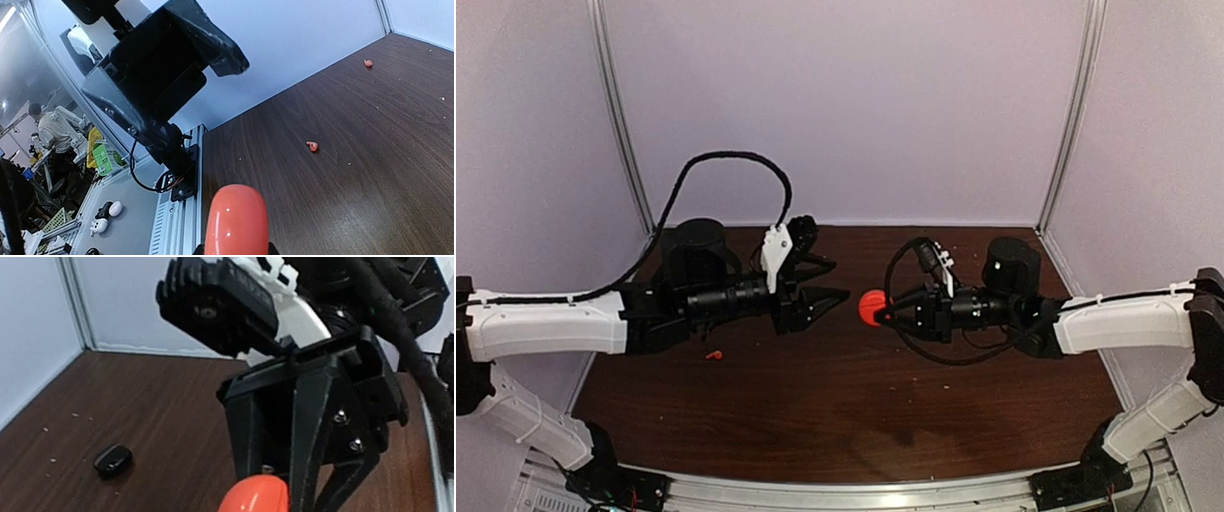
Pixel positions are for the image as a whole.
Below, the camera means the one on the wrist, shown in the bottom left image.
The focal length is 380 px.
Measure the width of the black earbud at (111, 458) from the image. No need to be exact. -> 57 mm or so.
